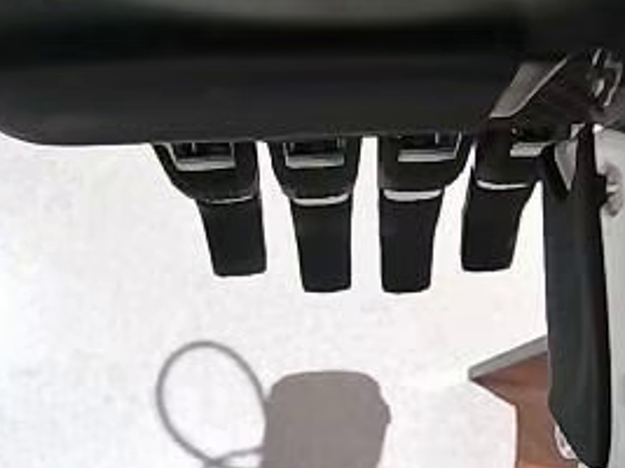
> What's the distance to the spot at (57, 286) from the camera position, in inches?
23.9 inches.
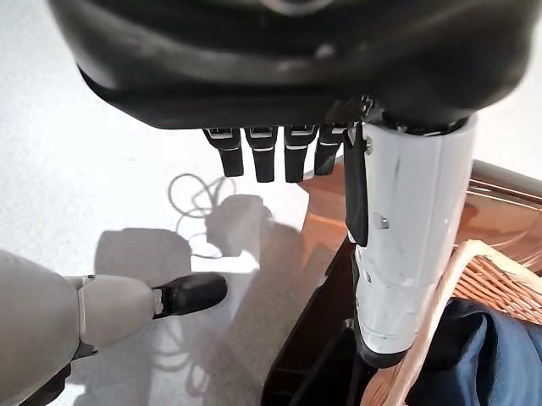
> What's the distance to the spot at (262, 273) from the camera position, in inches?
22.0 inches.
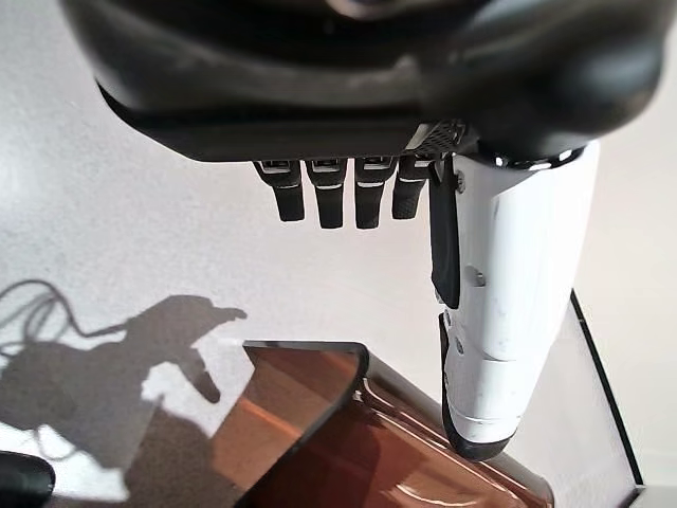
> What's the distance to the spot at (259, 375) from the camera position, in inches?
22.2 inches.
